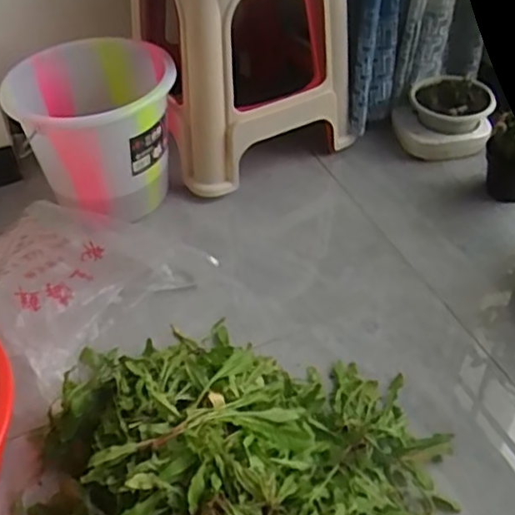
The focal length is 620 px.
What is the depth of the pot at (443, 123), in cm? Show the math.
Edge pixels: (391, 113), (493, 113)
Physical size ≈ 20.8 cm
Apparent size = 493 - 391 = 102 px
Distance from the camera = focal length × physical size / apparent size = 620 × 20.8 / 102 = 126.4 cm
